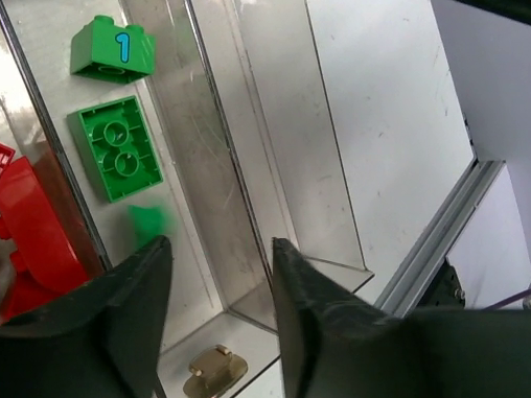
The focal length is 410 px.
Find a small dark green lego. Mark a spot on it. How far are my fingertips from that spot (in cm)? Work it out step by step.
Where the fingertips would meet: pixel (220, 246), depth ≈ 14.9 cm
Small dark green lego: pixel (110, 52), depth ≈ 19.2 cm
Ahead = object depth − fingertip depth = 19.2 − 14.9 = 4.3 cm
Right of the fingertips ≈ -5.4 cm
Down from the fingertips ≈ -8.6 cm
Total distance = √(ahead² + right² + down²) = √(4.3² + (-5.4)² + (-8.6)²) = 11.0 cm
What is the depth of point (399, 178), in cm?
40.7
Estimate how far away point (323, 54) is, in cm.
32.9
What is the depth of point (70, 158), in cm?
21.5
